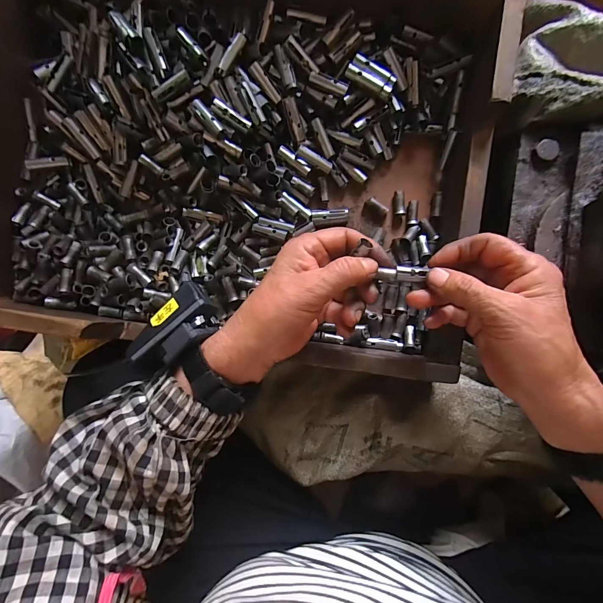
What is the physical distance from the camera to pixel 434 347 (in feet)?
1.063

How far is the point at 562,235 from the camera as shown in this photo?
0.965 ft

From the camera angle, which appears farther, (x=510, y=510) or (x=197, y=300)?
(x=510, y=510)

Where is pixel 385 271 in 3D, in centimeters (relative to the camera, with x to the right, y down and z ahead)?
(6.2, -2.3, 25.3)

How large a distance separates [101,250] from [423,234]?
315 millimetres

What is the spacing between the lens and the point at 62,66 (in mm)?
305

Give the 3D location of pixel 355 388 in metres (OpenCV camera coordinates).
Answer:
(0.056, 0.091, 0.354)

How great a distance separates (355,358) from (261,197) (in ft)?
0.582

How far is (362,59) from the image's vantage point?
0.305m

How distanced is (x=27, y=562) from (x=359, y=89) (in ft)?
1.438

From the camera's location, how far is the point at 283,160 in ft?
1.104

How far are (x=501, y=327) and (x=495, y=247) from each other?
0.062m

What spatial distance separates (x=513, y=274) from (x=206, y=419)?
24.1cm

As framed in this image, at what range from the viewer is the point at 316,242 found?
0.833 ft

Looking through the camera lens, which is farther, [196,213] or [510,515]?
[510,515]

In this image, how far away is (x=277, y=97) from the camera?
31.6cm

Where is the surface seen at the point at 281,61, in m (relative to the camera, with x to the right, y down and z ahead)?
(-0.018, -0.215, 0.305)

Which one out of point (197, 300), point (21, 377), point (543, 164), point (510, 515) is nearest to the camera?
point (197, 300)

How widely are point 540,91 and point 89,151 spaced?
1.361 ft

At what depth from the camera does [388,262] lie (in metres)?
0.254

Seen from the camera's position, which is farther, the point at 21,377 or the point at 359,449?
the point at 21,377

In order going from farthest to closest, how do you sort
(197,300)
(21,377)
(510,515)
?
(21,377) > (510,515) > (197,300)

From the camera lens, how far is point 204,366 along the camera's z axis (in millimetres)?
245
